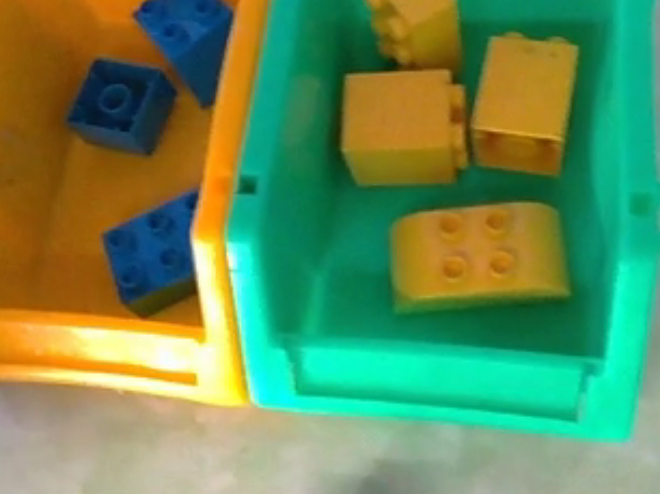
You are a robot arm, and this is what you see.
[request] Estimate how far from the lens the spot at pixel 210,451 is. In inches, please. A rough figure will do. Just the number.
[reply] 12
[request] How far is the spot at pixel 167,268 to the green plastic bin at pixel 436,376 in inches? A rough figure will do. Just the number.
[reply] 4
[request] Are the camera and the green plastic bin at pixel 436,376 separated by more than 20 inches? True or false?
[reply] false
